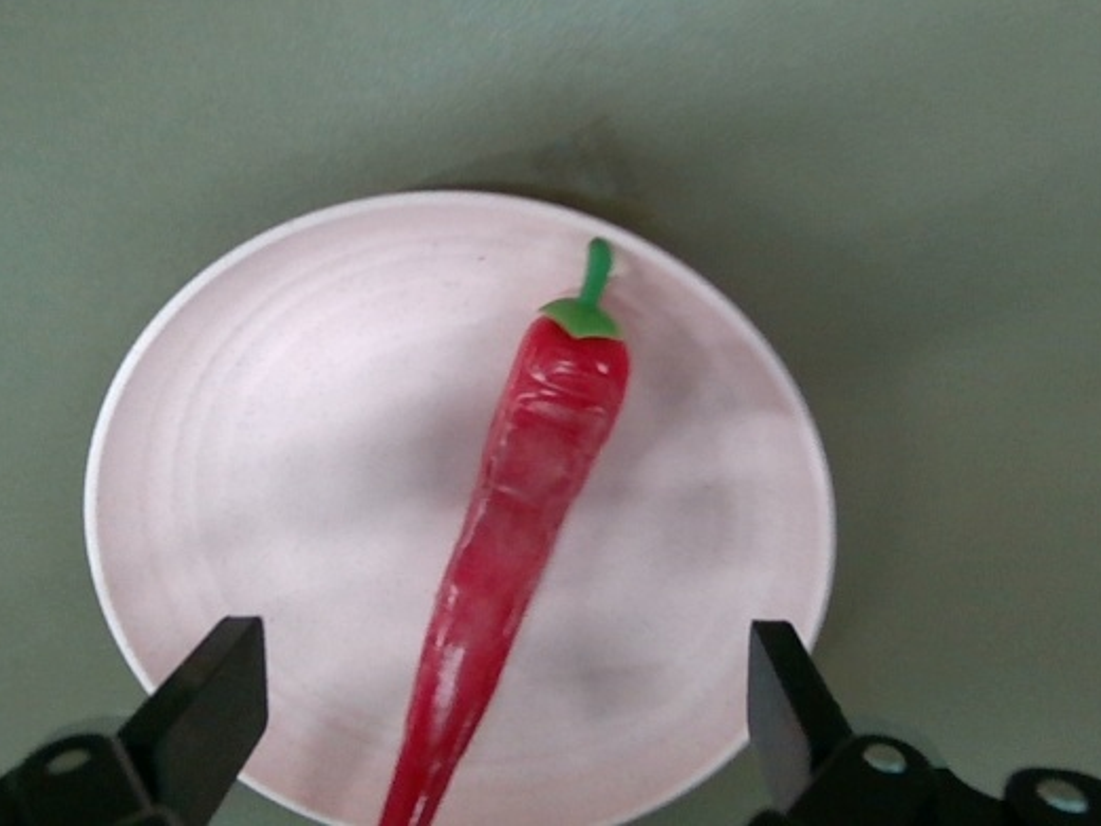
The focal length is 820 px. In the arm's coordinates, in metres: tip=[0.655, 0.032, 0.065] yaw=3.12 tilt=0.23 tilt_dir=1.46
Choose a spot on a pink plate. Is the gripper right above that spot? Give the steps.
Pink plate: pixel (280, 448)
Where the gripper would land: (523, 524)
Error right in the image: about -0.068 m
Error up in the image: about 0.010 m
Image right, in the arm's axes = (cos(yaw), sin(yaw)) = (cos(3.12), sin(3.12)) = (-1.000, 0.022)
Image up, in the arm's axes = (-sin(yaw), cos(yaw)) = (-0.022, -1.000)
Move = error right * image right + error up * image up = -0.068 * (-1.000, 0.022) + 0.010 * (-0.022, -1.000) = (0.068, -0.011) m
New position = tip + move = (0.655, 0.032) + (0.068, -0.011) = (0.723, 0.021) m
Length of the move = sqrt(0.068^2 + (-0.011)^2) = 0.069 m
Lined up (within 0.02 m)? 0.069 >= 0.02, so no
